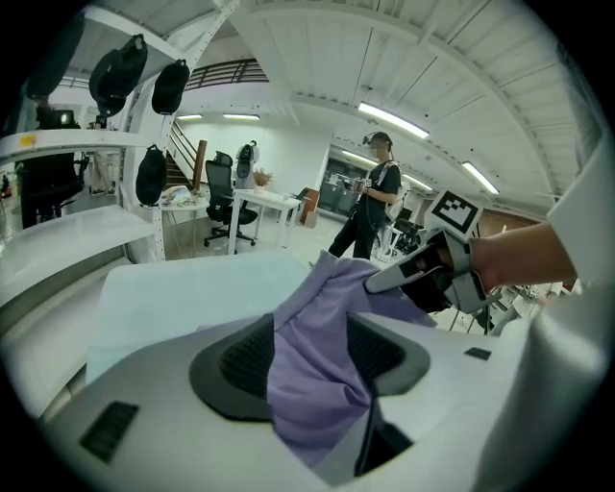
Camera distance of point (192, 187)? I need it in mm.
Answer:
3014
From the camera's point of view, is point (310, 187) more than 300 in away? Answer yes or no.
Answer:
No.
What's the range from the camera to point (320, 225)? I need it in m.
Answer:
4.394
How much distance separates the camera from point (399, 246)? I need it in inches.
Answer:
173.6
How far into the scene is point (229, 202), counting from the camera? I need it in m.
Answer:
1.421
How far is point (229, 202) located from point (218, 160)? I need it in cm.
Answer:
58.9
